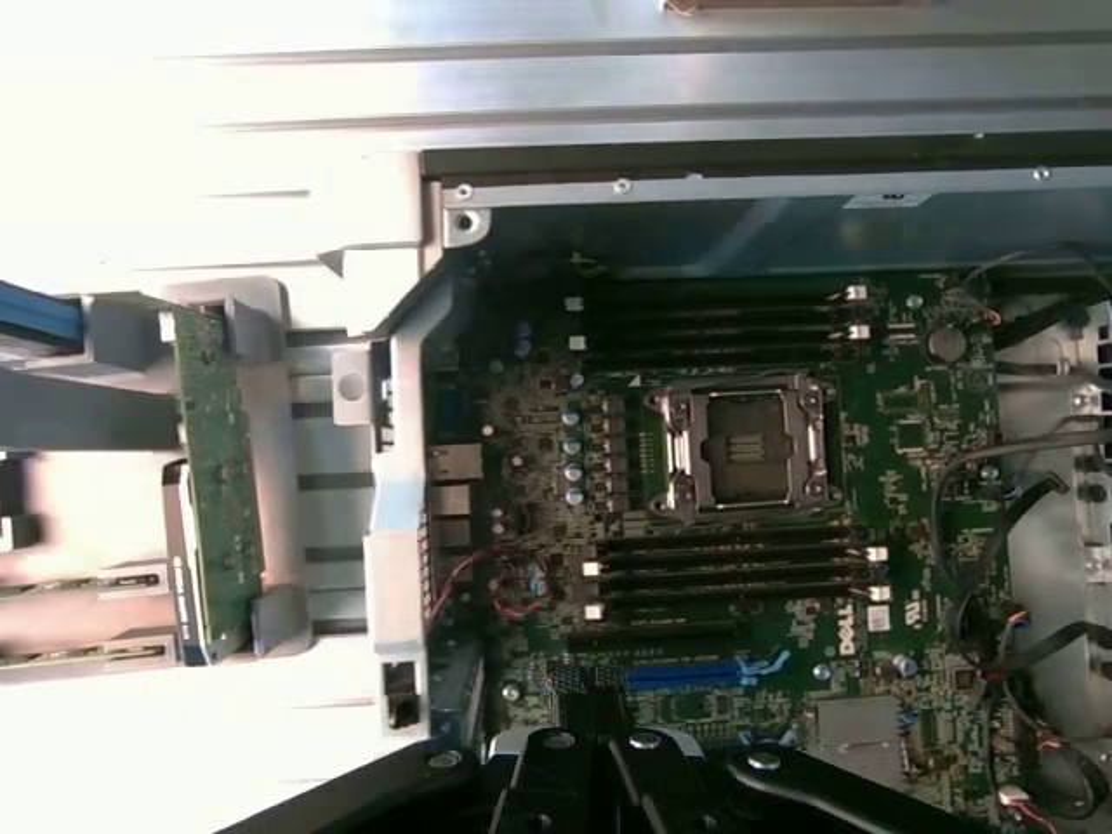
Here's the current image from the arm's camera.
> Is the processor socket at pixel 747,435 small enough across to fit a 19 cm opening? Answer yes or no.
Yes.
